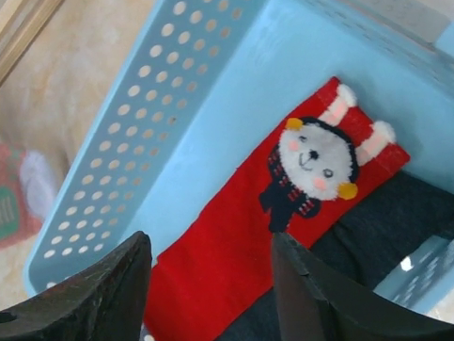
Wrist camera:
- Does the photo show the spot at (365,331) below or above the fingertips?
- Below.
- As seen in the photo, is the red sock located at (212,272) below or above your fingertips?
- Below.
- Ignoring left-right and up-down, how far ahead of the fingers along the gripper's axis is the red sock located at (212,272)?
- About 2.4 inches.
